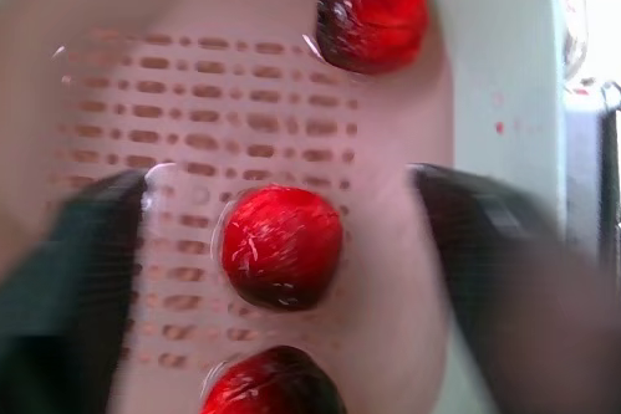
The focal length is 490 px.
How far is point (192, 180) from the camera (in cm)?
14.0
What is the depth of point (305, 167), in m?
0.137
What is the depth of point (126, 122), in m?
0.144
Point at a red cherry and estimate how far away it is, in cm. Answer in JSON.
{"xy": [283, 231], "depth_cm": 11.6}
